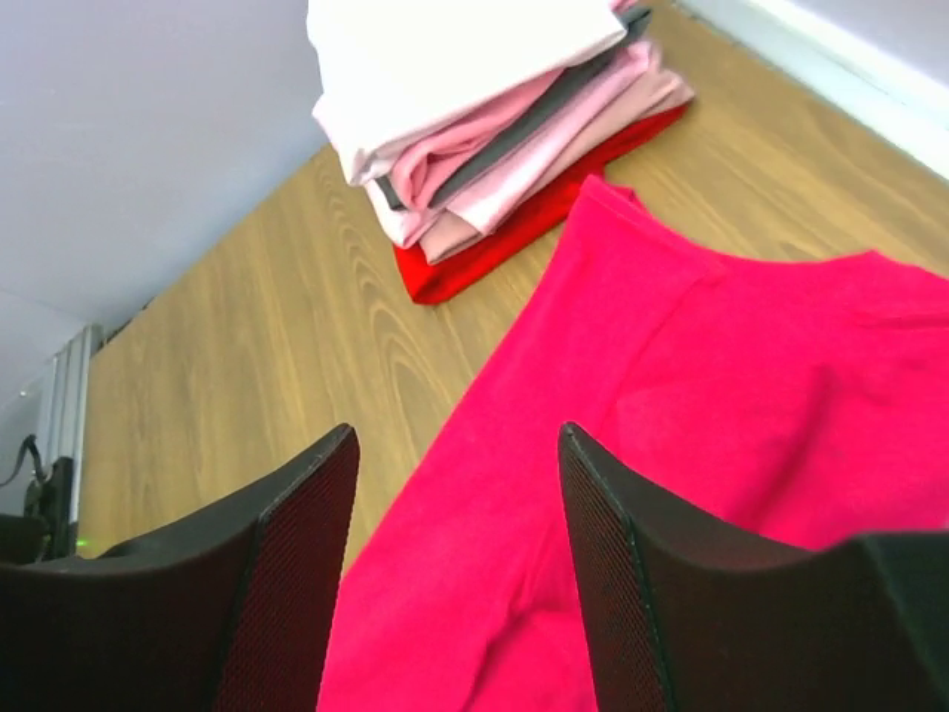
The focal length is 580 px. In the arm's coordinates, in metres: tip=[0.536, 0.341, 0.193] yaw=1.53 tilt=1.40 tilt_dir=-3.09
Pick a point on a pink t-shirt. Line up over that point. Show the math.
Pink t-shirt: at (776, 392)
Where the gripper would land: (646, 548)
Error right in the picture: about 0.073 m
Error up in the picture: about 0.064 m
Picture right, in the arm's axes = (cos(yaw), sin(yaw)) = (cos(1.53), sin(1.53)) = (0.041, 0.999)
Picture up, in the arm's axes = (-sin(yaw), cos(yaw)) = (-0.999, 0.041)
Move = error right * picture right + error up * picture up = 0.073 * (0.041, 0.999) + 0.064 * (-0.999, 0.041) = (-0.061, 0.076) m
Target = tip + move = (0.536, 0.341) + (-0.061, 0.076) = (0.475, 0.417) m
Distance to move = sqrt((-0.061)^2 + 0.076^2) = 0.097 m
Lined up before the move (within 0.02 m)? 0.097 >= 0.02, so no
